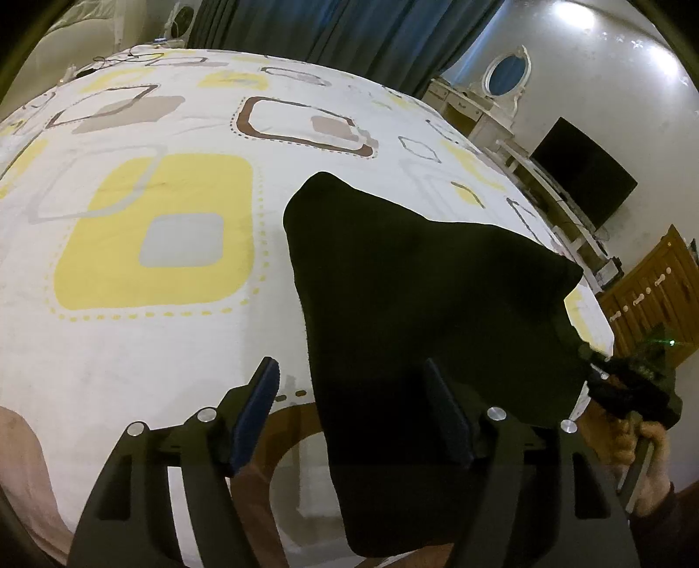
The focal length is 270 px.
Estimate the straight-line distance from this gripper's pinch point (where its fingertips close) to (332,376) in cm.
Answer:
1.5

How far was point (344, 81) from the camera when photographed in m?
0.88

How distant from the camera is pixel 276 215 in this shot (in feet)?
0.74

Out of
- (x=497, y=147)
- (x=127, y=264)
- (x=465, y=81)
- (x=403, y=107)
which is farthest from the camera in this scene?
(x=465, y=81)

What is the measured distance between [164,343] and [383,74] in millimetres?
3311

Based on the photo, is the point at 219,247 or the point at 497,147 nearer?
the point at 219,247

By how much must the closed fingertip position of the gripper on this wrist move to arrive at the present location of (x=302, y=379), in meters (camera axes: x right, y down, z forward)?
(-0.029, 0.017, 0.020)

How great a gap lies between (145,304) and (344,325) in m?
0.13

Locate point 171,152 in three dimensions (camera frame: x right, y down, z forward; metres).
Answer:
(-0.210, -0.162, 0.226)

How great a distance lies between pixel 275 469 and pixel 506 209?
0.71 meters

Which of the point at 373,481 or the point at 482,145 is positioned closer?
the point at 373,481

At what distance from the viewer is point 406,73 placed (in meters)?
2.28

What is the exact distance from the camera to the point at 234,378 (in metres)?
0.14

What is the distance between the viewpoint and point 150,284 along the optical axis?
14.1 centimetres

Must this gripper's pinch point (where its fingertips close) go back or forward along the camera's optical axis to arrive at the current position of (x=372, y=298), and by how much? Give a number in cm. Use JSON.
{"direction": "forward", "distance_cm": 2.8}

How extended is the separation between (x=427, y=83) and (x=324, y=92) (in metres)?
2.74

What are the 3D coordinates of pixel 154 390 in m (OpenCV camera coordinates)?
(-0.107, 0.053, 0.108)

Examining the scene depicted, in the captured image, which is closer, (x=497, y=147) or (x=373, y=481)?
(x=373, y=481)

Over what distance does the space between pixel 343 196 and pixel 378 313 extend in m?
0.10

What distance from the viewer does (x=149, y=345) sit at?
12.1cm

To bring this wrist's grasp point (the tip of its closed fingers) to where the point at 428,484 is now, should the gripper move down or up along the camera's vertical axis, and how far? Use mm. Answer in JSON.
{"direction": "down", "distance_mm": 60}

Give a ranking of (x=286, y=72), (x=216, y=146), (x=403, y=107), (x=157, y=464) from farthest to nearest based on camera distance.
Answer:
1. (x=403, y=107)
2. (x=286, y=72)
3. (x=216, y=146)
4. (x=157, y=464)

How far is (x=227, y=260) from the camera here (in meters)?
0.18

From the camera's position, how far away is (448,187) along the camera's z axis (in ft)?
1.52

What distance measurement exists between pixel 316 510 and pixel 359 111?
0.77m

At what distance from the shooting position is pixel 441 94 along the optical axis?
219.1 centimetres

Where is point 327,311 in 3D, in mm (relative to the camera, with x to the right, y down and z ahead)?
(-15, 12, 156)
